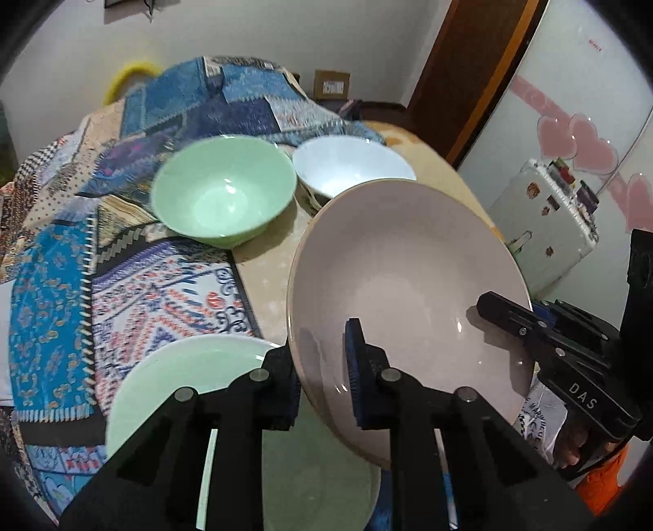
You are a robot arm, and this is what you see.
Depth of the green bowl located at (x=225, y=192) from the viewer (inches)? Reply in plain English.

The green bowl located at (x=225, y=192) appears at a camera distance of 10.4 inches.

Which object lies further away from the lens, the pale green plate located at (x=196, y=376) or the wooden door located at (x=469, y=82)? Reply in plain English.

For the pale green plate located at (x=196, y=376) versus the wooden door located at (x=469, y=82), the deeper object is the wooden door.

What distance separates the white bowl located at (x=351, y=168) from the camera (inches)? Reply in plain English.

Seen from the camera, the white bowl located at (x=351, y=168) lies at a depth of 12.6 inches.

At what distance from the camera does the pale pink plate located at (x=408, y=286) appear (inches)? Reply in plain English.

Relative to the camera, the pale pink plate located at (x=408, y=286) sits at a depth of 6.4 inches.

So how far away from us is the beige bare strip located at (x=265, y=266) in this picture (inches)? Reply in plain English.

Along the camera's viewing axis, the beige bare strip located at (x=265, y=266) is 8.7 inches out.

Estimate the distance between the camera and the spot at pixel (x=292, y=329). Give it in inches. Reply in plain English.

Along the camera's viewing axis, the spot at pixel (x=292, y=329) is 3.4 inches out.

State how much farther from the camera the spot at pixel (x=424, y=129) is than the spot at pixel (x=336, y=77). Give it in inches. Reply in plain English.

Measured from the camera, the spot at pixel (x=424, y=129) sits behind the spot at pixel (x=336, y=77) by 27.5 inches.

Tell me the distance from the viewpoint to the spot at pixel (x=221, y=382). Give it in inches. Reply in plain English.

From the viewpoint of this photo, the spot at pixel (x=221, y=382) is 5.9 inches away.

